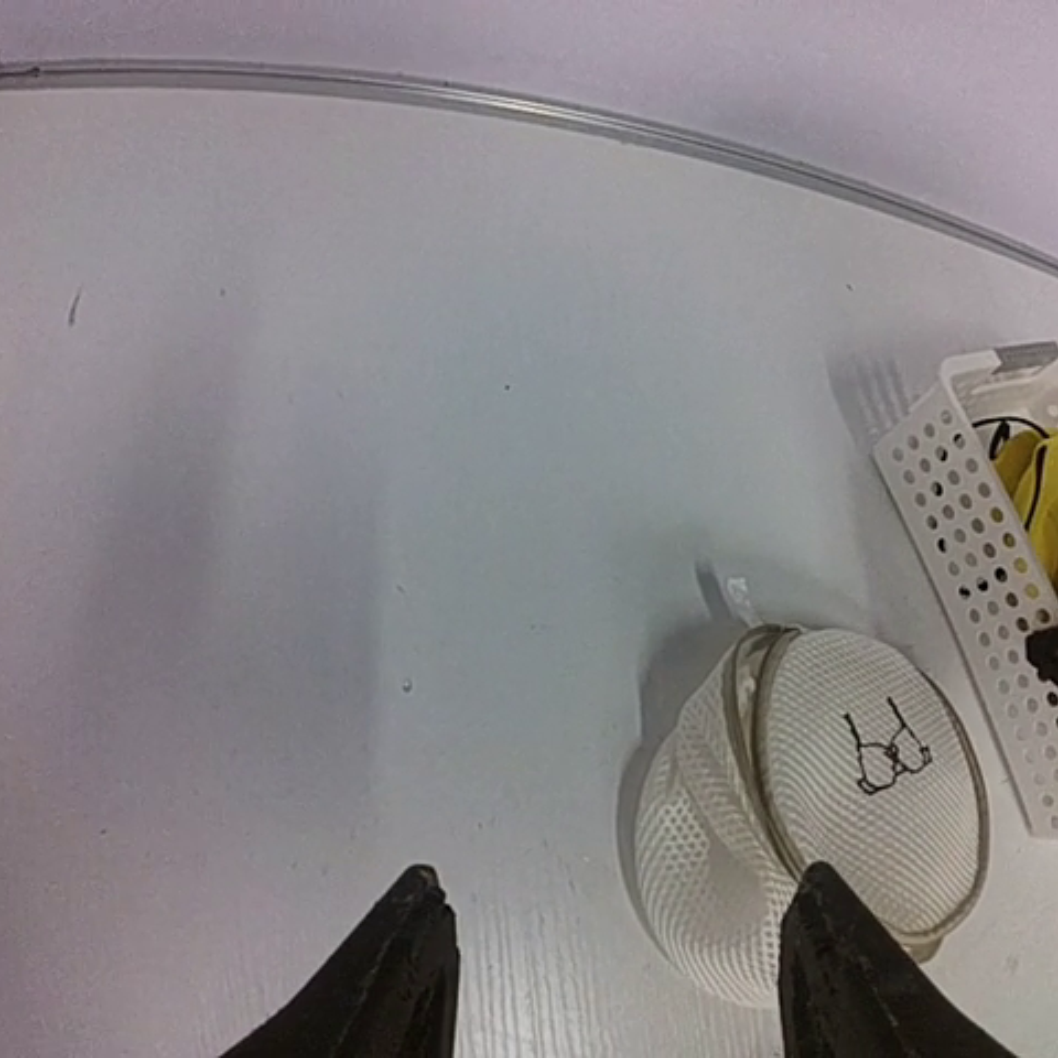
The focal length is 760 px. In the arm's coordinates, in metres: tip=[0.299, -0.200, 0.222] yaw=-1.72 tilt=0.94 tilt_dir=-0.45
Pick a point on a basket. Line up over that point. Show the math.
Basket: at (997, 596)
Spot straight below the gripper: (425, 859)
Error right in the image ≈ 0.288 m
Error up in the image ≈ 0.131 m
Image right, in the arm's axes = (cos(yaw), sin(yaw)) = (cos(-1.72), sin(-1.72)) = (-0.149, -0.989)
Image up, in the arm's axes = (-sin(yaw), cos(yaw)) = (0.989, -0.149)
Move = error right · image right + error up · image up = 0.288 · (-0.149, -0.989) + 0.131 · (0.989, -0.149) = (0.087, -0.304) m
Goal = tip + move = (0.299, -0.200) + (0.087, -0.304) = (0.386, -0.504) m
Length of the move = √(0.087² + (-0.304)²) = 0.316 m
Lined up to begin with (within 0.02 m)? 0.316 ≥ 0.02, so no
